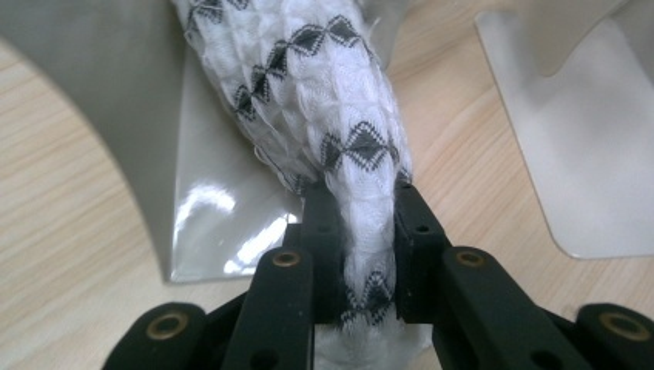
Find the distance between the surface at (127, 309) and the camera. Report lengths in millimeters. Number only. 105
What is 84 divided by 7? 12
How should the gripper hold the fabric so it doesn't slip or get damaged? firmly but gently, without snagging the threads
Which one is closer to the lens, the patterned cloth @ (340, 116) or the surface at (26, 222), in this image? patterned cloth @ (340, 116)
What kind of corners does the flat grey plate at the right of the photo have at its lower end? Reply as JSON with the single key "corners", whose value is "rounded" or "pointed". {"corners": "rounded"}
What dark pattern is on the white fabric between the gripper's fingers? rows of diamond shapes
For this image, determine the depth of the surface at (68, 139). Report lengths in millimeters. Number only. 125
